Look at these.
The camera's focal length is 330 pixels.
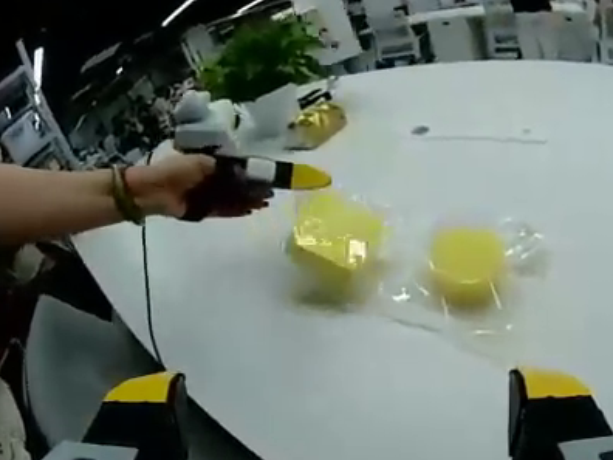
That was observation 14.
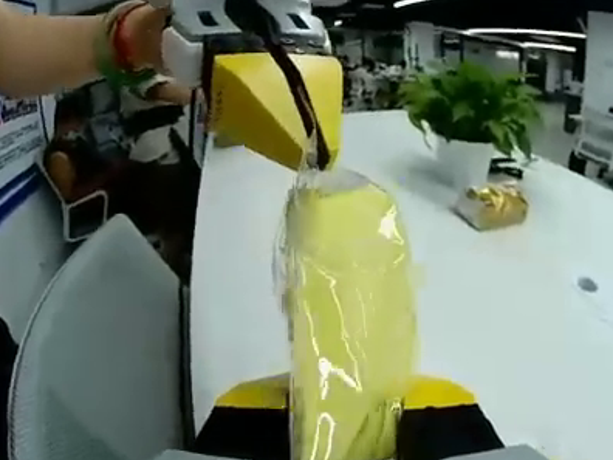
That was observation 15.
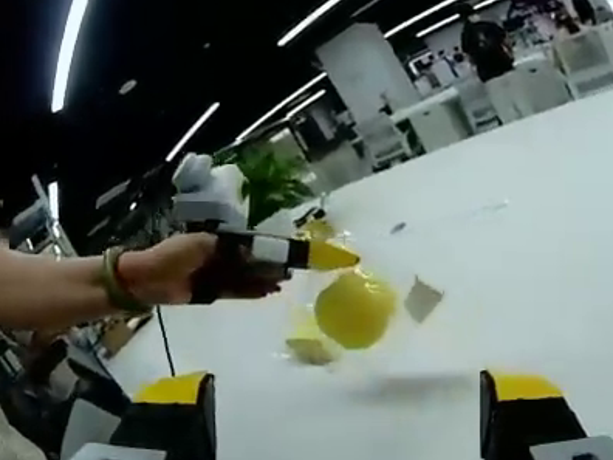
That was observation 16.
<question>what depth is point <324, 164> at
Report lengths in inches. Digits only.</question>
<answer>211.8</answer>
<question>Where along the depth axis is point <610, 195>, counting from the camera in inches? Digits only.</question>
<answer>12.9</answer>
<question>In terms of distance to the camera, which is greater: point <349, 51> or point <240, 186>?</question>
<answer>point <349, 51></answer>
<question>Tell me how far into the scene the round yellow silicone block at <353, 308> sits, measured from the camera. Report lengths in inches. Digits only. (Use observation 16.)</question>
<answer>11.9</answer>
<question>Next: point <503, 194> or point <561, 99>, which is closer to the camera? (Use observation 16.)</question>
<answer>point <503, 194></answer>
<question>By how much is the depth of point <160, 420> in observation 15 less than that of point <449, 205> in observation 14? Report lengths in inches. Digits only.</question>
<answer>4.6</answer>
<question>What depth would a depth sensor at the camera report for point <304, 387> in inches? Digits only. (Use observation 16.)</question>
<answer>16.3</answer>
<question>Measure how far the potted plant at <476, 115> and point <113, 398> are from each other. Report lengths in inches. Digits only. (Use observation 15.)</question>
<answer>32.4</answer>
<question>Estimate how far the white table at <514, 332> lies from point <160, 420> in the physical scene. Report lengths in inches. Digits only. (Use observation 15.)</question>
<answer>17.7</answer>
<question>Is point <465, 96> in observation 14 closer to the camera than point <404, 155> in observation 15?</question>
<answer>yes</answer>
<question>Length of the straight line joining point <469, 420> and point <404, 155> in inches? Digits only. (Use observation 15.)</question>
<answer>42.3</answer>
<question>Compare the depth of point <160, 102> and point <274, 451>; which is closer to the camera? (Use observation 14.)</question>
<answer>point <274, 451></answer>
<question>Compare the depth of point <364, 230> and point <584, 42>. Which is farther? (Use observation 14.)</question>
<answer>point <584, 42></answer>
